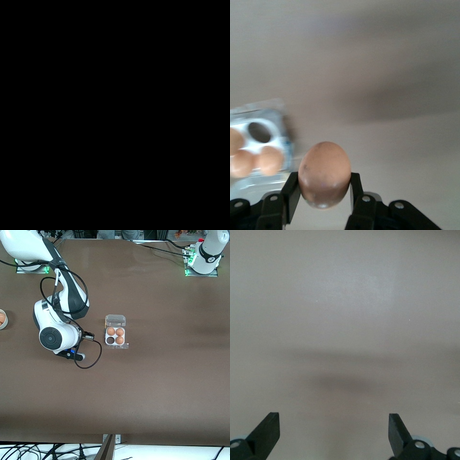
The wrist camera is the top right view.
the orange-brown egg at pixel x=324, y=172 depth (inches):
5.4
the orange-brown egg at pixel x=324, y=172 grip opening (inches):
1.6
